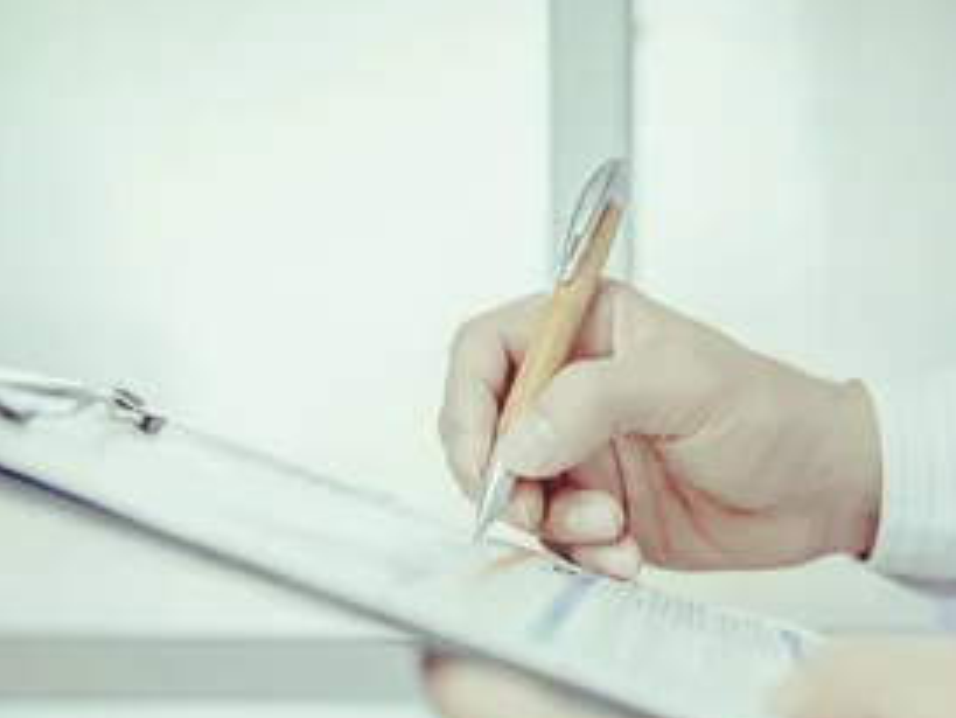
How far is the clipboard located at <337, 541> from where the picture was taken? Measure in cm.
51.2 cm
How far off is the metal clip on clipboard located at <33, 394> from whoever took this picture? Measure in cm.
57.0 cm
